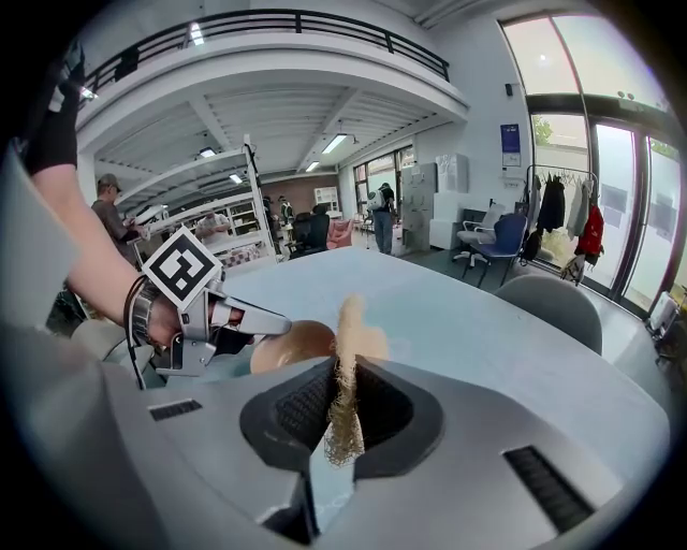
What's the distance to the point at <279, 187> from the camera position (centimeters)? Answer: Roughly 481.0 centimeters.
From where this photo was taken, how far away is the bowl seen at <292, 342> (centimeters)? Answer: Roughly 23.3 centimeters.
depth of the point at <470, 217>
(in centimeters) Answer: Roughly 229.9 centimeters.
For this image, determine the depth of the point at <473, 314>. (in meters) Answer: Roughly 0.264 meters.
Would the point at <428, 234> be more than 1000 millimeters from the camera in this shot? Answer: Yes.
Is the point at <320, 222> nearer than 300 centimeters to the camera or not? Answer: Yes.
